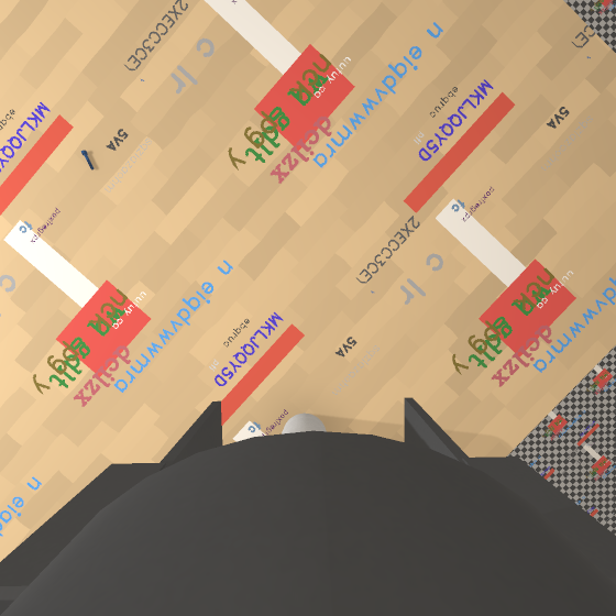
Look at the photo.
Question: Give the distance from the end effector fingertips to the bolt. (in m)
Answer: 0.350

Question: Which is closer, point (x=78, y=141) or point (x=231, y=340), to the gripper fingertips?
Answer: point (x=231, y=340)

Question: Using the camera on my hand, how far up or down is point (x=469, y=51) from where I point? (in m)
Answer: 0.288 up

Question: In the left-right direction, how far is point (x=469, y=51) from the fingers? (in m)
Answer: 0.157 to the right

